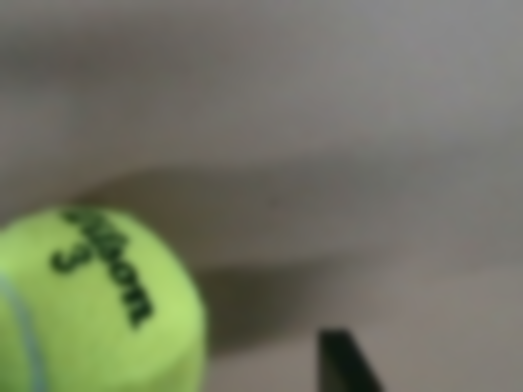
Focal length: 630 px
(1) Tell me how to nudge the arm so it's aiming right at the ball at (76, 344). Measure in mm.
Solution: 11 millimetres to the left, then 15 millimetres up
